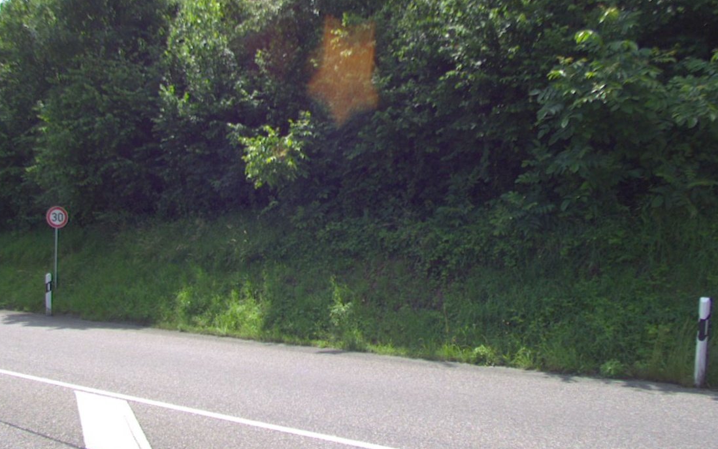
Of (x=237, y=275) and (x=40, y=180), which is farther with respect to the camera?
(x=40, y=180)

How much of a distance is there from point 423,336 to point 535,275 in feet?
6.80

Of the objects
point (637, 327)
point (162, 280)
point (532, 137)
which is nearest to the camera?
point (637, 327)

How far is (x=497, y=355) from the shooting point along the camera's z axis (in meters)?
9.74

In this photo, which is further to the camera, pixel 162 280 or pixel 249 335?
pixel 162 280

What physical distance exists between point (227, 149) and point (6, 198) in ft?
35.2

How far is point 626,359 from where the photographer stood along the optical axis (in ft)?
30.2

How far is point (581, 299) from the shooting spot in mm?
10340

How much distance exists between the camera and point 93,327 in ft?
47.3

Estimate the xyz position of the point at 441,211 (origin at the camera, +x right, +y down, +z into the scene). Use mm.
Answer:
(1663, -250, 13622)

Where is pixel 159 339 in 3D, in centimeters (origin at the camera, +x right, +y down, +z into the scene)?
(-389, 217, 1226)

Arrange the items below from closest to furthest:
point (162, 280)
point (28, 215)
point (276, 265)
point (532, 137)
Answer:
point (532, 137) → point (276, 265) → point (162, 280) → point (28, 215)

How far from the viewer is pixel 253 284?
14051mm

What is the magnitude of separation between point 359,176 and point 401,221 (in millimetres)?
2219

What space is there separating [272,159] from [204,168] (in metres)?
4.25

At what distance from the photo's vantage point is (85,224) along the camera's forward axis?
21.9m

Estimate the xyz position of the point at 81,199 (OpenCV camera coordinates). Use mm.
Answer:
(-8521, -763, 19218)

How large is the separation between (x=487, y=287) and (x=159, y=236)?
9.87 metres

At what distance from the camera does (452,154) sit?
13984mm

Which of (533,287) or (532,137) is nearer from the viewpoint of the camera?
(533,287)

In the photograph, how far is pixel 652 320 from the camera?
952cm

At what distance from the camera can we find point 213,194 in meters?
17.5

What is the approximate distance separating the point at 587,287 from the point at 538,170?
3.38m
